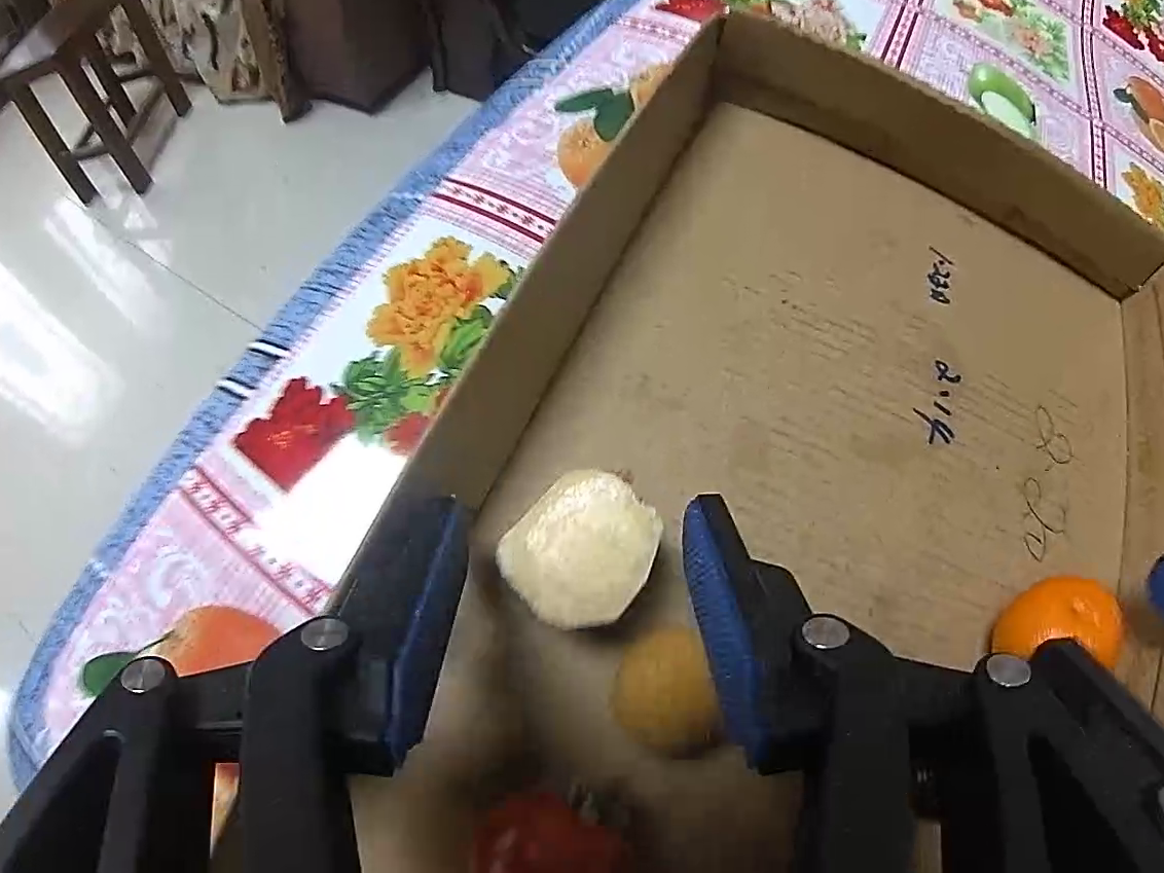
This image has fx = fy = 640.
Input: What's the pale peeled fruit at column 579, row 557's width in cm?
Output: The estimated width of the pale peeled fruit at column 579, row 557 is 3.0cm.
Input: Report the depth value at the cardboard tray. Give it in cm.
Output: The cardboard tray has a depth from the camera of 17.4cm.
